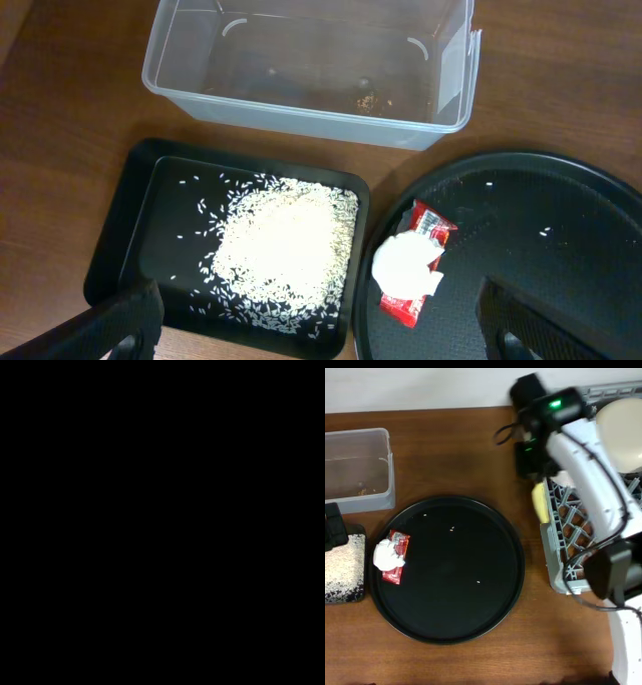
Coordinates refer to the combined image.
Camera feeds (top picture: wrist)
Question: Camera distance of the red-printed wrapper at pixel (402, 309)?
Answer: I'd say 0.341 meters.

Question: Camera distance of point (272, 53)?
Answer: I'd say 0.426 meters.

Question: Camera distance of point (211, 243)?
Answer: I'd say 0.371 meters.

